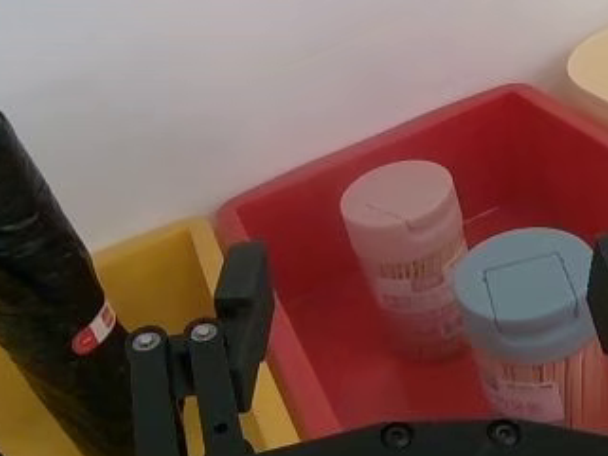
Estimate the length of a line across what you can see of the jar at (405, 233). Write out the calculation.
True size: about 8.8 cm
Opposite edges: (389, 166), (435, 351)
Size in the image = sqrt((435 - 389)^2 + (351 - 166)^2) = 191 px
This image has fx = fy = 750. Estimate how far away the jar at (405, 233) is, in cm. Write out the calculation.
Distance from the camera = focal length * true size / size in the image = 750 * 8.8 / 191 = 34.6 cm
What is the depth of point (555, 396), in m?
0.255
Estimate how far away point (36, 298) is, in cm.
28.1
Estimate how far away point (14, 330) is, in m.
0.286
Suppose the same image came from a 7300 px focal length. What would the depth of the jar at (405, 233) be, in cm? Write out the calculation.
Distance from the camera = focal length * true size / size in the image = 7300 * 8.8 / 191 = 336.3 cm
